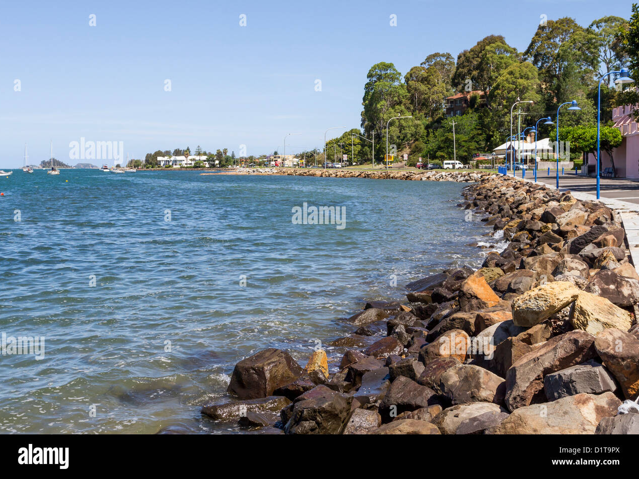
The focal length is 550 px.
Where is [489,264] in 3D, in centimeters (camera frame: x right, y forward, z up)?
(470, 1505, -68)

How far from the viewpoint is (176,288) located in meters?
15.6

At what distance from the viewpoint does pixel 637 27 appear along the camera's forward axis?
1096 inches

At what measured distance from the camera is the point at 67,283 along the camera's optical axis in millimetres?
16208

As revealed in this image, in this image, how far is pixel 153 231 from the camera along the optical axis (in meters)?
29.2

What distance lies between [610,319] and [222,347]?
6.88 meters

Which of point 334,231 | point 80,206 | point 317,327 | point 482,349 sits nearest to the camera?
point 482,349

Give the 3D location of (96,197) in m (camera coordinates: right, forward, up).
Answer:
(-25.39, 62.18, 4.83)

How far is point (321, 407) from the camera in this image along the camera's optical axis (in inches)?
254

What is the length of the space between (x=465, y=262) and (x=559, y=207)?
603 cm

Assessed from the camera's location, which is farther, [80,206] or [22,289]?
[80,206]

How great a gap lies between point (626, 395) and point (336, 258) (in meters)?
15.5

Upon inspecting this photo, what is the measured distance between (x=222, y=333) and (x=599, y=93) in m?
21.0

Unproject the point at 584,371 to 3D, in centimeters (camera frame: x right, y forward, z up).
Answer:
(274, 564, -136)

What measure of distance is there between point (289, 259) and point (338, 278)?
377 centimetres

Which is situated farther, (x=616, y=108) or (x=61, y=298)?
(x=616, y=108)

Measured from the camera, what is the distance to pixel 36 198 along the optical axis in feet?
194

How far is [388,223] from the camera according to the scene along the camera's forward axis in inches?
1285

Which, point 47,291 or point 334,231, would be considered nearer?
point 47,291

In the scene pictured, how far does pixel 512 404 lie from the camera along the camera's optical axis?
19.8 ft

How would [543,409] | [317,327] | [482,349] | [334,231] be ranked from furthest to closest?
[334,231]
[317,327]
[482,349]
[543,409]

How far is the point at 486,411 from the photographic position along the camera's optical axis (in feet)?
20.0

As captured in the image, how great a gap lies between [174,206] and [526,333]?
146 feet
